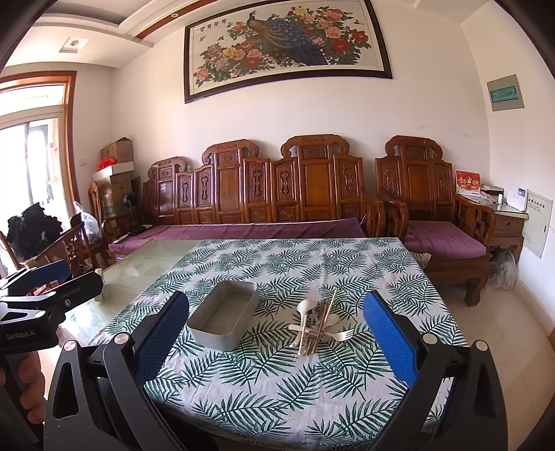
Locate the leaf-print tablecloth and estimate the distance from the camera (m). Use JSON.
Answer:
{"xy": [278, 382], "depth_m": 0.327}

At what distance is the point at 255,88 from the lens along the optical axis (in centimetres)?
143.5

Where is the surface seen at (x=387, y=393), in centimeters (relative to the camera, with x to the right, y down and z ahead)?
(19.6, 28.0, 25.9)

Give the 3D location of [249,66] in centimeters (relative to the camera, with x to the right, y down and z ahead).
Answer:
(-22.3, -138.6, 135.2)

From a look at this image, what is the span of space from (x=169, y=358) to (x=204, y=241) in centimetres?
72.0

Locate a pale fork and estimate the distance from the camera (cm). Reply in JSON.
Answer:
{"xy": [342, 335], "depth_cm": 40.1}

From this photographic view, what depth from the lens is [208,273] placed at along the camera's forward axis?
0.74 m

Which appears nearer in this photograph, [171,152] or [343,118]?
[343,118]

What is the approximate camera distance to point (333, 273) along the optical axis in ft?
2.18

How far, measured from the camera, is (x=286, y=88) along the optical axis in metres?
1.39

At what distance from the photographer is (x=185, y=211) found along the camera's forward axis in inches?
71.04

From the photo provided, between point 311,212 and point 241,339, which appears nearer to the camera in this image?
point 241,339

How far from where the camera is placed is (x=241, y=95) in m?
1.48

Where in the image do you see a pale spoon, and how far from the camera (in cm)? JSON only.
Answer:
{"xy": [302, 317], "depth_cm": 47.7}

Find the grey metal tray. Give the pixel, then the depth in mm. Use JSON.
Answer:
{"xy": [224, 317], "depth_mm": 510}

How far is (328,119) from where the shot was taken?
1412 millimetres

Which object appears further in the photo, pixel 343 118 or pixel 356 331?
pixel 343 118

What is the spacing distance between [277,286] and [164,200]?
1.71 m

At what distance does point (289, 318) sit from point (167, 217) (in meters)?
1.78

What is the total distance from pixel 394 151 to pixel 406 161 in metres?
0.11

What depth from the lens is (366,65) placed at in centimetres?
115.9
